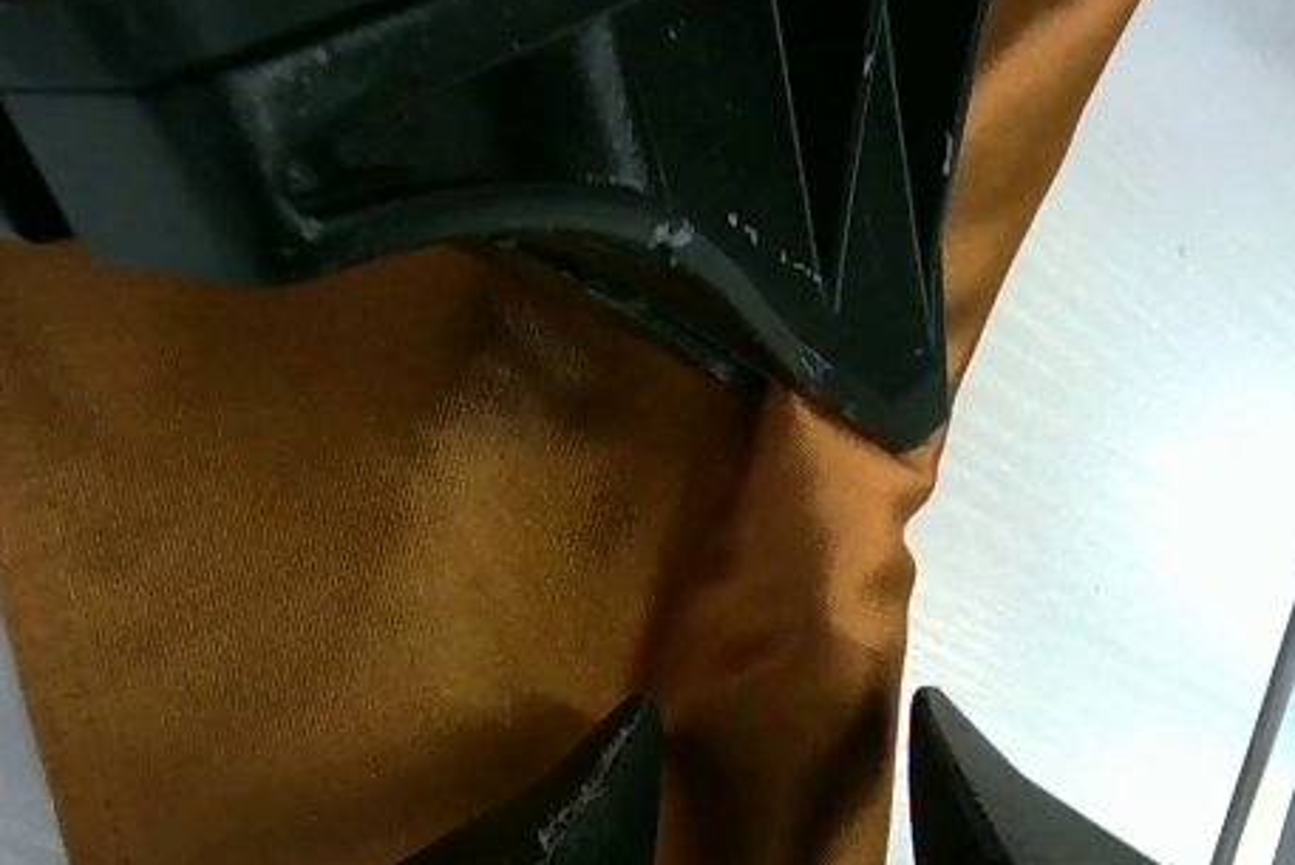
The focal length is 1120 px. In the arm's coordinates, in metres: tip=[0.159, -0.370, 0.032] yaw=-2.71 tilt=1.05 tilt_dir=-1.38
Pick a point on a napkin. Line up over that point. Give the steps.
Napkin: at (800, 829)
Spot straight below the gripper: (765, 717)
Gap right in the picture ≈ 0.004 m
Gap up in the picture ≈ -0.015 m
Picture right, in the arm's axes = (cos(yaw), sin(yaw)) = (cos(-2.71), sin(-2.71)) = (-0.908, -0.418)
Picture up, in the arm's axes = (-sin(yaw), cos(yaw)) = (0.418, -0.908)
Move = gap right × picture right + gap up × picture up = 0.004 × (-0.908, -0.418) + (-0.015) × (0.418, -0.908) = (-0.010, 0.012) m
Target = tip + move = (0.159, -0.370) + (-0.010, 0.012) = (0.149, -0.358) m
Length of the move = √((-0.010)² + 0.012²) = 0.016 m
Lined up before moving (within 0.02 m)? 0.016 < 0.02, so yes
